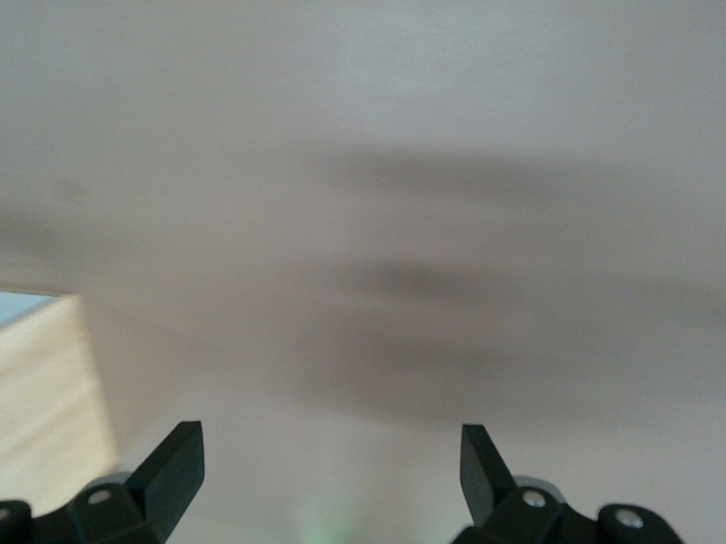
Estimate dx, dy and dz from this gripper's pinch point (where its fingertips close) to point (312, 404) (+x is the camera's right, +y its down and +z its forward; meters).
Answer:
(-0.051, 0.091, 0.342)

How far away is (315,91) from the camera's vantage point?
37.7 cm

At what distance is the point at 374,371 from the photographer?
1.560ft

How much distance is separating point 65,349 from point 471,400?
459 mm

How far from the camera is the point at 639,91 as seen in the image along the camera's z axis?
0.340m

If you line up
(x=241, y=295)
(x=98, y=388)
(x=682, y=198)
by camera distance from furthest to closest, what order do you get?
1. (x=98, y=388)
2. (x=241, y=295)
3. (x=682, y=198)

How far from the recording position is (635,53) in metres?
0.332

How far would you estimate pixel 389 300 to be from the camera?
44.1 cm

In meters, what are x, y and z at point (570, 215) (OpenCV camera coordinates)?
(0.179, -0.051, 0.384)

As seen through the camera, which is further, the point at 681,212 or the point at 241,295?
the point at 241,295

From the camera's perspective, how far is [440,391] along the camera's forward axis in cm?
47.3

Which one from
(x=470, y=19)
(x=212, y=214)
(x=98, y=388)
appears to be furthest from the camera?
(x=98, y=388)

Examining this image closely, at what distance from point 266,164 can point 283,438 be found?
0.327 meters

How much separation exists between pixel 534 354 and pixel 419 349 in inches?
4.55

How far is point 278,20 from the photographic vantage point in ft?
1.183

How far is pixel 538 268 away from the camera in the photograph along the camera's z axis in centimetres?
40.6

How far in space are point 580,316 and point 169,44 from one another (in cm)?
44.9

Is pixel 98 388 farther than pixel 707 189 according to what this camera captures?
Yes

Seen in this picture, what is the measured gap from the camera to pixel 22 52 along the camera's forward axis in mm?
403

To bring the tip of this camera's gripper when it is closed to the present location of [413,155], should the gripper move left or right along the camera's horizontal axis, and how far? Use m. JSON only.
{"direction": "right", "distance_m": 0.053}

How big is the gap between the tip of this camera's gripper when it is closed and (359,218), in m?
0.274

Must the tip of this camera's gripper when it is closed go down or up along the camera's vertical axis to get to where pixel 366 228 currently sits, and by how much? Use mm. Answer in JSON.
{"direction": "up", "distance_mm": 103}

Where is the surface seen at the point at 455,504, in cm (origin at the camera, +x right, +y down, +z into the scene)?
(10.9, 28.2, 53.2)

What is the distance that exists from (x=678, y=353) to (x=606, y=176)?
0.192m

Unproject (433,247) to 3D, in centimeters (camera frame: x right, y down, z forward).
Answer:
(6.4, -2.5, 41.4)

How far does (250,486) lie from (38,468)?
23.8cm

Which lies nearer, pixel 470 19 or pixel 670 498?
pixel 470 19
